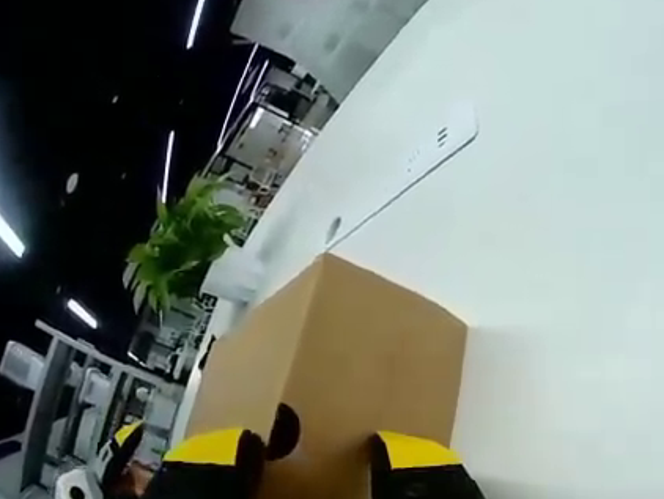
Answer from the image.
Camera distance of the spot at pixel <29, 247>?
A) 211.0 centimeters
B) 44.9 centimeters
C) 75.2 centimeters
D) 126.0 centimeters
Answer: A)
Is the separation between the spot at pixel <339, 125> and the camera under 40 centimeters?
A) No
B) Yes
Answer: A)
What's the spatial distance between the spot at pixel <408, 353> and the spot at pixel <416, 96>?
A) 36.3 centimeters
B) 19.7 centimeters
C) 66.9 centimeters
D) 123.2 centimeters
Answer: A)
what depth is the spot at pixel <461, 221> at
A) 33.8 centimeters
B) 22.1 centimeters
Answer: B)
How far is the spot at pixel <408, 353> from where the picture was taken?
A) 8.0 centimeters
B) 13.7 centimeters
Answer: B)
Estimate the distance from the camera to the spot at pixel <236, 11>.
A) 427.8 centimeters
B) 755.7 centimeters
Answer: A)
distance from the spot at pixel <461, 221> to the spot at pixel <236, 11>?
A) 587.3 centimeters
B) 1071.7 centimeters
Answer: A)
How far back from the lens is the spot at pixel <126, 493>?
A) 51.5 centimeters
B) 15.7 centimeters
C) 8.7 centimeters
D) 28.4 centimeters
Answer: D)
